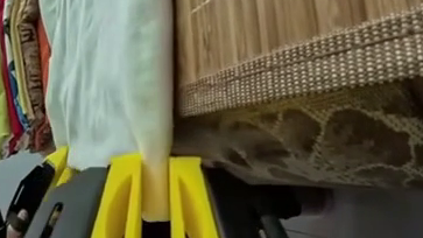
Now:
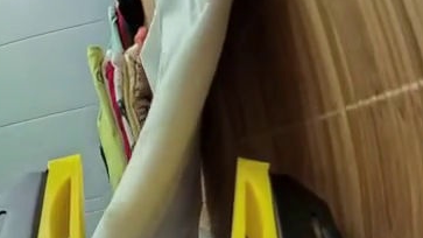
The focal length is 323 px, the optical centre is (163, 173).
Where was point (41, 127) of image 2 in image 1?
out of view
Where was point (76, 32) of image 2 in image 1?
out of view
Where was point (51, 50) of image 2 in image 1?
out of view
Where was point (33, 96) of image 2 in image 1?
out of view
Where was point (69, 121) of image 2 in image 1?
out of view
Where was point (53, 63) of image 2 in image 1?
out of view
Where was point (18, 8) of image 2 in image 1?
out of view
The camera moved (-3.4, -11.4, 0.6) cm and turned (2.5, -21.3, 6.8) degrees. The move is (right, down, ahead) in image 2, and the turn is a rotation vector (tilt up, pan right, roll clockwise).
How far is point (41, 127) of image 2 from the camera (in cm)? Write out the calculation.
In image 1: out of view, so can't triangulate
Estimated depth: about 197.8 cm
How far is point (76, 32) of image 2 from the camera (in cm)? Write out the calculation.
In image 1: out of view, so can't triangulate
Estimated depth: about 200.3 cm
